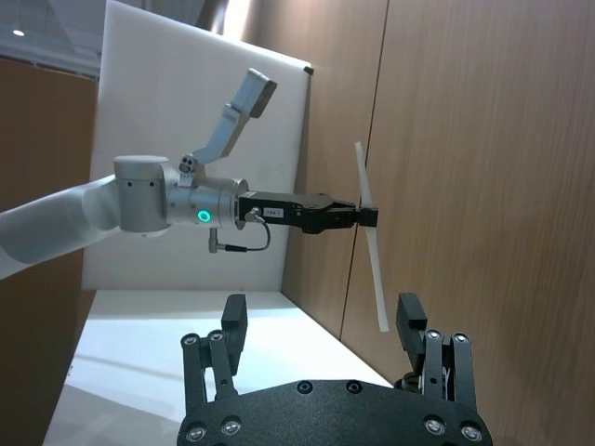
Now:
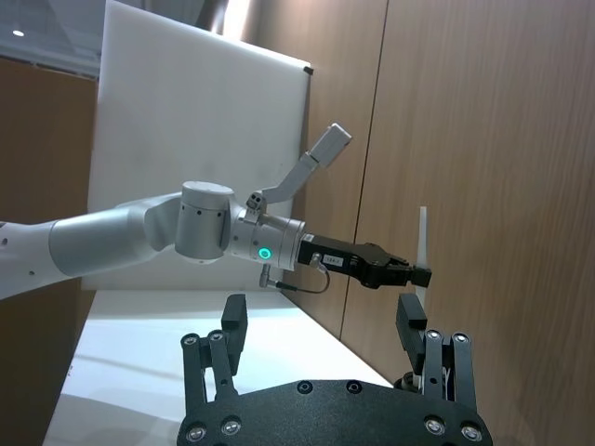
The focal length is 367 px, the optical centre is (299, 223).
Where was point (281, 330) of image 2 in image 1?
[281, 330]
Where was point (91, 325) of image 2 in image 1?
[91, 325]
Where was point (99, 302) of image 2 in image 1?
[99, 302]
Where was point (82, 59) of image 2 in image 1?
[82, 59]
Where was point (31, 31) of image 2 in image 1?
[31, 30]
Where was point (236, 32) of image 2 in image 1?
[236, 33]
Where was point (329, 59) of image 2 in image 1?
[329, 59]
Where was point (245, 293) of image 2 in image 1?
[245, 293]
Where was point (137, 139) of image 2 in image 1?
[137, 139]
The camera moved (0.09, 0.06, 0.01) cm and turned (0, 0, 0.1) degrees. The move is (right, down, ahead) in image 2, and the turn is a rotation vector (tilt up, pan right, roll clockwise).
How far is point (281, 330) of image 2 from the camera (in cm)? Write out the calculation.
In image 1: (281, 330)
Lens distortion: small
With the camera's turn undone = (281, 330) rotated by (0, 0, -0.1) degrees = (281, 330)
Parallax in x = 281 - 281 = 0 px, too small to triangulate
Estimated depth ~ 81.9 cm
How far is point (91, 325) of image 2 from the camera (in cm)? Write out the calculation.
In image 1: (91, 325)
Lens distortion: small
With the camera's turn undone = (91, 325) rotated by (0, 0, -0.1) degrees = (91, 325)
Parallax in x = 91 - 91 = 0 px, too small to triangulate
Estimated depth ~ 72.3 cm
